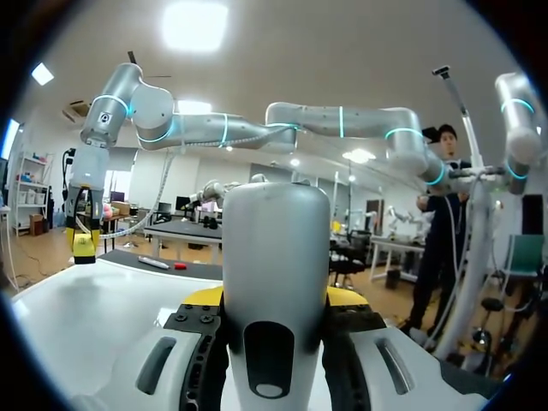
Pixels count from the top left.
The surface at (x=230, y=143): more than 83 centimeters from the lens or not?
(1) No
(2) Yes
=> (1)
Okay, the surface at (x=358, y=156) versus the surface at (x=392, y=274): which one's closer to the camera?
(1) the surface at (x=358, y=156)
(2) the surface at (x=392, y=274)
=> (2)
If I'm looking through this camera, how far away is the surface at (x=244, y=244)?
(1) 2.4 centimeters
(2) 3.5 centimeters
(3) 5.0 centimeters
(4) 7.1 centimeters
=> (4)
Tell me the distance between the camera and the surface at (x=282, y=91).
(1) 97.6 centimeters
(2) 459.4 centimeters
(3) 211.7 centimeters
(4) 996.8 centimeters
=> (3)
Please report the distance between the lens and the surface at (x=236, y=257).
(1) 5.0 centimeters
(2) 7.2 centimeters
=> (2)
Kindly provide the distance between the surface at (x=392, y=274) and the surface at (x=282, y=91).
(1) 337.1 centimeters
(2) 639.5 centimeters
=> (1)
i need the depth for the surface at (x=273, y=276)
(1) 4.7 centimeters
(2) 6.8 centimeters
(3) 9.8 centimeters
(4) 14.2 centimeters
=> (2)
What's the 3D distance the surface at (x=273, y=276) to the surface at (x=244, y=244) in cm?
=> 1.7 centimeters.
